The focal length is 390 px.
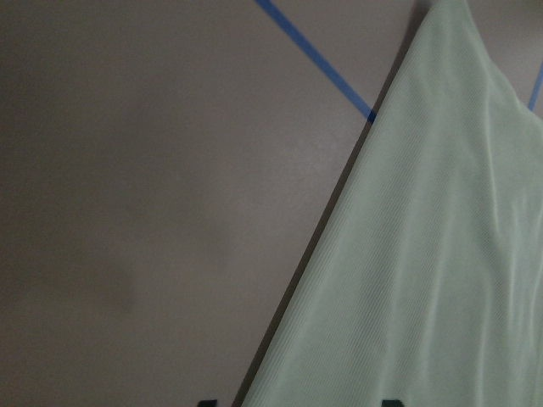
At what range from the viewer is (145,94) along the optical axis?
0.726ft

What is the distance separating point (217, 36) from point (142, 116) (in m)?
0.074

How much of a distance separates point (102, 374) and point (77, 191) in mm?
93

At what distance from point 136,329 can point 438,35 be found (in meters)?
0.359

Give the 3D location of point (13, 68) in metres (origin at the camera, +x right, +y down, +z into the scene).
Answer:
(-0.124, -0.066, 0.189)

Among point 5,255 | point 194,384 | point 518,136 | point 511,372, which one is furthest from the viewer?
point 518,136

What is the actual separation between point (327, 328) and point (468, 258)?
167 millimetres

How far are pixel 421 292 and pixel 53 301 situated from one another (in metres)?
0.263

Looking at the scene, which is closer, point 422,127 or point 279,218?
point 279,218

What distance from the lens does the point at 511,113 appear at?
427 millimetres

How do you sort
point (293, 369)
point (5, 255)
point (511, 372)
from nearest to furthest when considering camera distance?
point (5, 255) < point (293, 369) < point (511, 372)

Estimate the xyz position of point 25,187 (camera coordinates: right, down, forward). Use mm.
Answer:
(-117, -9, 187)

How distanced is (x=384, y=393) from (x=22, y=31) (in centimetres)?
31.9

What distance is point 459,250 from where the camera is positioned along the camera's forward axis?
34.8 cm

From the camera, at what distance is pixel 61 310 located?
0.191 m

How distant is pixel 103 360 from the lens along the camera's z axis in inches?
7.85

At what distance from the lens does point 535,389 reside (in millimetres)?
403

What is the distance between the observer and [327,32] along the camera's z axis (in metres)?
0.299

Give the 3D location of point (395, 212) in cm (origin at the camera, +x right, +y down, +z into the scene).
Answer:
(9.8, 0.5, 31.2)

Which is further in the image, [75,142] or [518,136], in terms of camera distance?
[518,136]

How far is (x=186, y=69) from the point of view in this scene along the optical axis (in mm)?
235

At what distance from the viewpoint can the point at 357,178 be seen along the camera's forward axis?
29.7cm
